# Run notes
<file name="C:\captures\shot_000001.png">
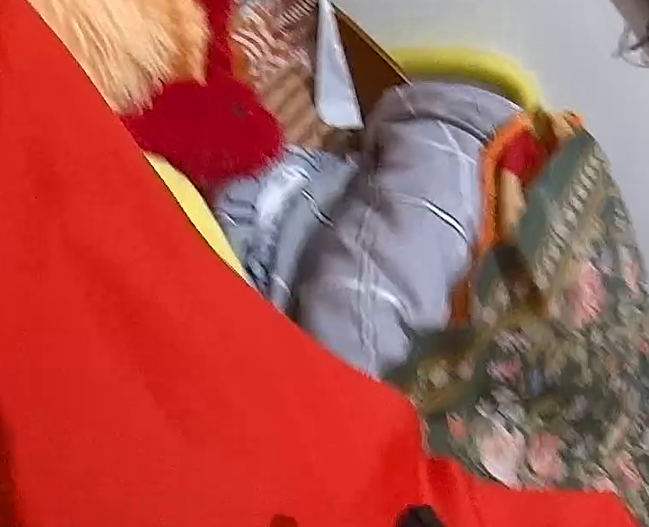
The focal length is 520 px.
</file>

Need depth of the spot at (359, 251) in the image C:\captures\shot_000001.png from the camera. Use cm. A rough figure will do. 30cm
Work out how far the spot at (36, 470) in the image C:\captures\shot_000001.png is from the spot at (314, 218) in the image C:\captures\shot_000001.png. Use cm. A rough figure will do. 26cm
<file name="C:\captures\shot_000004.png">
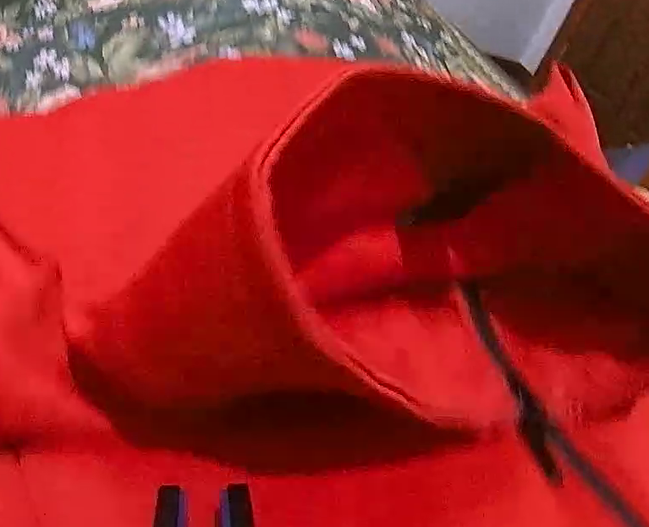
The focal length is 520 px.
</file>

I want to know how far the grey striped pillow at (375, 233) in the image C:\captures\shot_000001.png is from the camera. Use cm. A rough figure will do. 31cm
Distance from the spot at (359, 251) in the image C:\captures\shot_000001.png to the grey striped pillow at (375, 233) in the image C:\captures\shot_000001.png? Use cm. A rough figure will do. 2cm
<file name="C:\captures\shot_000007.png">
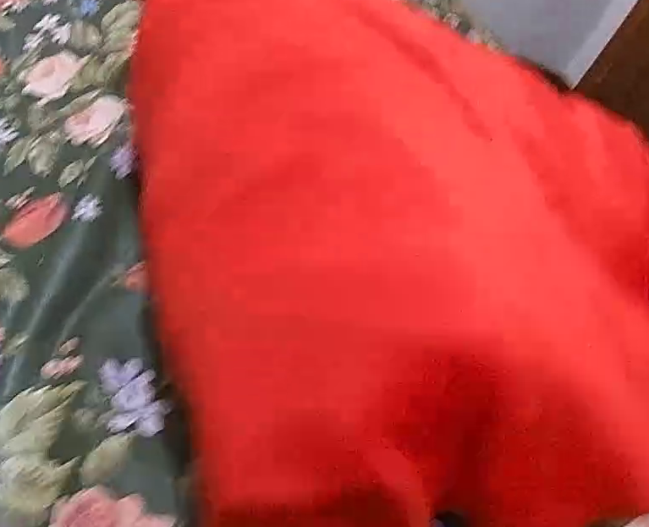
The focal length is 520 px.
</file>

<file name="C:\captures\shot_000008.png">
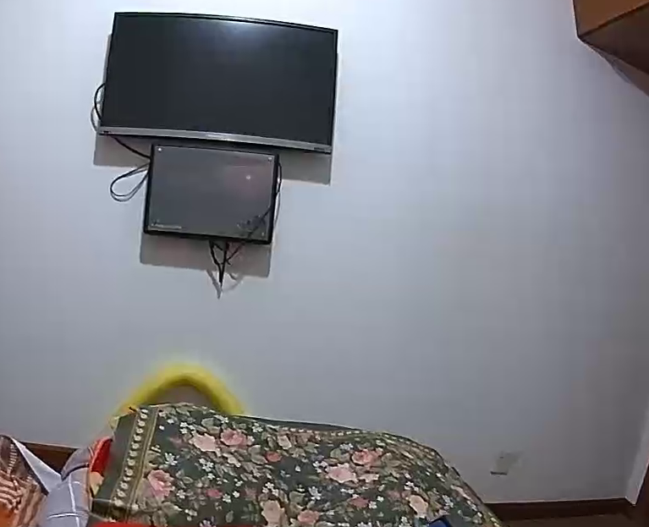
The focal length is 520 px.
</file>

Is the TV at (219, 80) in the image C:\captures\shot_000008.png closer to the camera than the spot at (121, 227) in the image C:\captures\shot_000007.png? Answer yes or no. no
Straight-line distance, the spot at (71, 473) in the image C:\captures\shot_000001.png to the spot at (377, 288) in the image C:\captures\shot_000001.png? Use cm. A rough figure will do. 22cm
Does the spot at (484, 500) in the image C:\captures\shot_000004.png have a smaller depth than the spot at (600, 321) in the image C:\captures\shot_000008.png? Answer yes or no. yes
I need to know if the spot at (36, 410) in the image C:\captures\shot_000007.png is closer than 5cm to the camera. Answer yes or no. no
